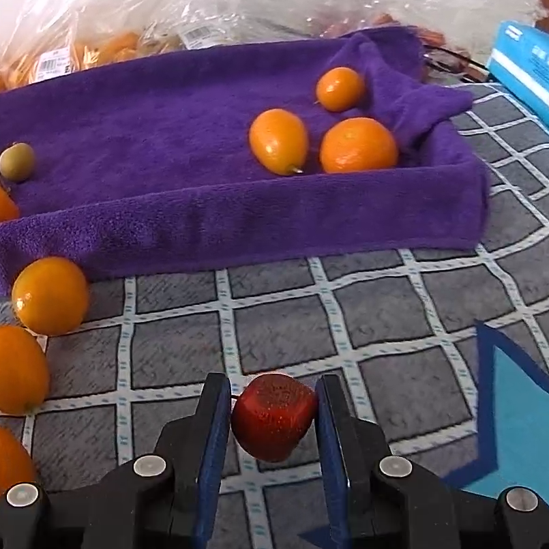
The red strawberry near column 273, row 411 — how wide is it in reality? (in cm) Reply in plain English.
From the image, the width of the red strawberry near column 273, row 411 is estimated at 2.0 cm.
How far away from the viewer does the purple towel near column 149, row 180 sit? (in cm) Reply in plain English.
The camera sees the purple towel near column 149, row 180 at a depth of 23.1 cm.
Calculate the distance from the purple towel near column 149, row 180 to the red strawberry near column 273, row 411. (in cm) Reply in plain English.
The direct distance between the purple towel near column 149, row 180 and the red strawberry near column 273, row 411 works out to 17.0 cm.
